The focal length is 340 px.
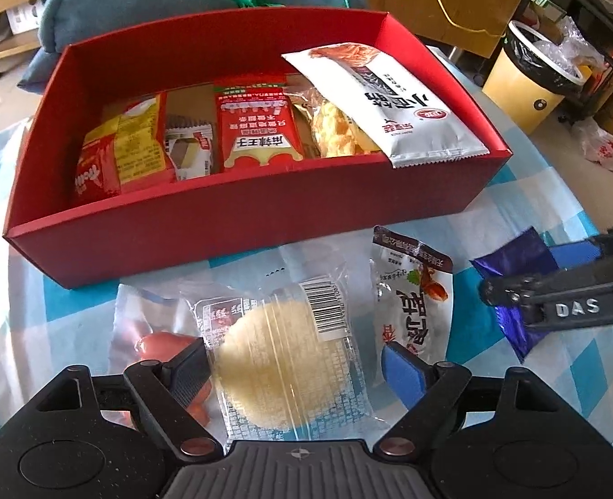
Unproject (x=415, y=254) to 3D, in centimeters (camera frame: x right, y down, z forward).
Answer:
(6.6, 0.3, 19.6)

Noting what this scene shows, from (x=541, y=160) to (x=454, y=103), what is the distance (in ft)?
0.51

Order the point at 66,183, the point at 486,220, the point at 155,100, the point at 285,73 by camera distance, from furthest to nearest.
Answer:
the point at 285,73, the point at 486,220, the point at 155,100, the point at 66,183

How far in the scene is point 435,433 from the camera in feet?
0.20

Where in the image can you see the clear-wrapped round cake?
[283, 370]

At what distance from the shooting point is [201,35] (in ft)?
0.74

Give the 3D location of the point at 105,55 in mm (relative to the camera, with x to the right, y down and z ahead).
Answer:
(-160, -159, 203)

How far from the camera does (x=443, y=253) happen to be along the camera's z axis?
21.8cm

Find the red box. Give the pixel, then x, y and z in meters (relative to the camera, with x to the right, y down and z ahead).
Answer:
[233,221], at (-0.036, -0.014, 0.163)

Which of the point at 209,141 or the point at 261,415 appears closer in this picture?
the point at 261,415

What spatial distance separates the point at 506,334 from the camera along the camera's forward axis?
0.18 metres

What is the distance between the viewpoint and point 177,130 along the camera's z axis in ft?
0.70

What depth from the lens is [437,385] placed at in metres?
0.08

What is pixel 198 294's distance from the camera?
7.14 inches

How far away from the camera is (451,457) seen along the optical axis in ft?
0.17

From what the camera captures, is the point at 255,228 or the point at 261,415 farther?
the point at 255,228

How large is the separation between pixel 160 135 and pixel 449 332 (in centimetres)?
21.5

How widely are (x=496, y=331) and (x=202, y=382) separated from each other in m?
0.19

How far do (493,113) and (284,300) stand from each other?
0.32 metres
